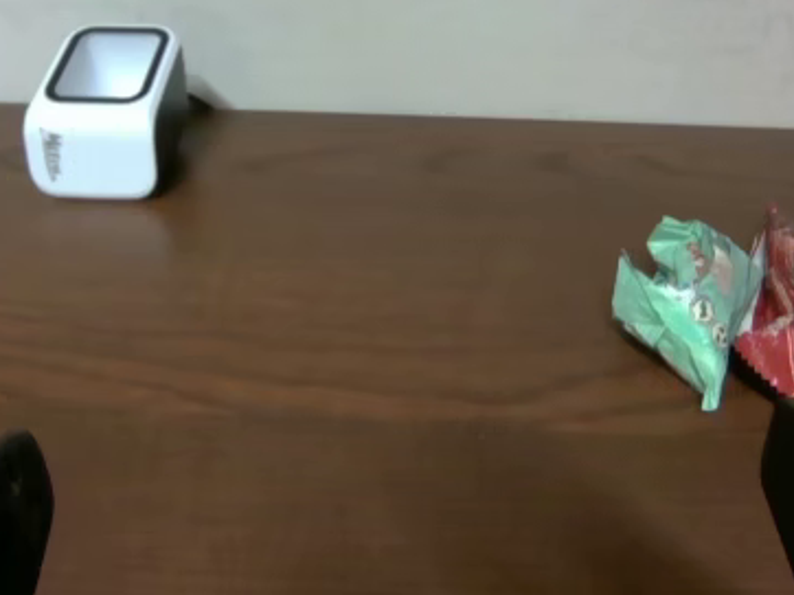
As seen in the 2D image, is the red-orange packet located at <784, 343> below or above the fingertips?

In the 2D image, the red-orange packet located at <784, 343> is above the fingertips.

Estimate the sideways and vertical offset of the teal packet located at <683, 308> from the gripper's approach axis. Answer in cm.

It's 13.5 cm to the right and 10.0 cm down.

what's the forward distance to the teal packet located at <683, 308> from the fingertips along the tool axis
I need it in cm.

20.9 cm or so.

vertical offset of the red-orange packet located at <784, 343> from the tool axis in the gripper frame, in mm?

Go 108 mm down.

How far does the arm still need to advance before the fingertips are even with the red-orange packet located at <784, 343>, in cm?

About 19.1 cm along the axis.

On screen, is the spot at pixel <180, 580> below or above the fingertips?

The spot at pixel <180, 580> appears below the fingertips in the photo.

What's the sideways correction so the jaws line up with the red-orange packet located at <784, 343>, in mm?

From here, 174 mm to the right.

